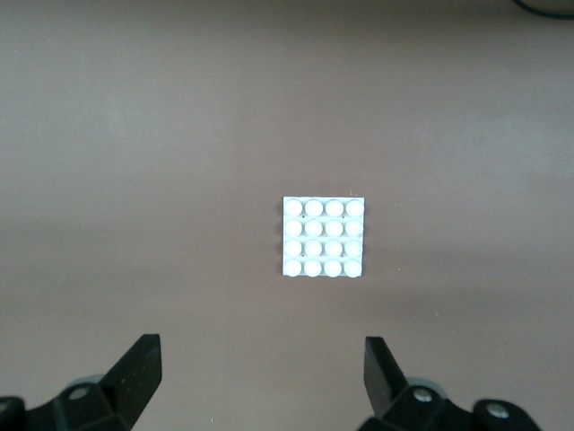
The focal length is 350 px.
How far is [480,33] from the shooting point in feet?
1.698

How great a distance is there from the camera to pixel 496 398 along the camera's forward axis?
58.2 cm

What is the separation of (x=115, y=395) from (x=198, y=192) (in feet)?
1.508

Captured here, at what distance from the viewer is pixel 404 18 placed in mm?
517

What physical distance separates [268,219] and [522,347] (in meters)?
0.472

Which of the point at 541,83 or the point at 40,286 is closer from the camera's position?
the point at 541,83

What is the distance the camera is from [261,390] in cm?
59.3

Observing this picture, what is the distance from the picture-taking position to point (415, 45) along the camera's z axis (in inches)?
20.53

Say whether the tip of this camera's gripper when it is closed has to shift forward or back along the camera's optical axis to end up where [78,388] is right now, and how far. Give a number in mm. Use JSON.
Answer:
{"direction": "back", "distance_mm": 44}

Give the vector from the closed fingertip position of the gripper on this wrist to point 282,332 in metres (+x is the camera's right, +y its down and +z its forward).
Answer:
(-0.001, 0.134, 0.417)

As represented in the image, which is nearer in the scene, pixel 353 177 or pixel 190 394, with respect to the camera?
pixel 353 177

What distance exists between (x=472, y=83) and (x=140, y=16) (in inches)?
20.38

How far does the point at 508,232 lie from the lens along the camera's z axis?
1.808 feet

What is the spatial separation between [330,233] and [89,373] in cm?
48.1

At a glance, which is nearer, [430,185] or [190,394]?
[430,185]

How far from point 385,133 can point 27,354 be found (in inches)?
27.84

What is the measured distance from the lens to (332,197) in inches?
21.61

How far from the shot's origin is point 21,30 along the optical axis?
0.532 metres

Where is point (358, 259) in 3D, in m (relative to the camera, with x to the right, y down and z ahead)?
(0.110, 0.067, 0.552)

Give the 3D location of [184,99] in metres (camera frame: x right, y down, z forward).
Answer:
(-0.164, -0.183, 0.539)

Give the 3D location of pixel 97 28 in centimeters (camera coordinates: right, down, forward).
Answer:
(-29.6, -29.0, 52.9)

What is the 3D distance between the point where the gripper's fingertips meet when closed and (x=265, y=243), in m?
0.402

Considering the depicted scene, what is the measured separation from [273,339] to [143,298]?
22.9 centimetres

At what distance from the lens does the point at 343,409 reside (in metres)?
0.593

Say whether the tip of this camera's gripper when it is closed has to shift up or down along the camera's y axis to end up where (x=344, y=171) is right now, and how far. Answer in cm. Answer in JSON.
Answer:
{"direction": "up", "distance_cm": 13.2}
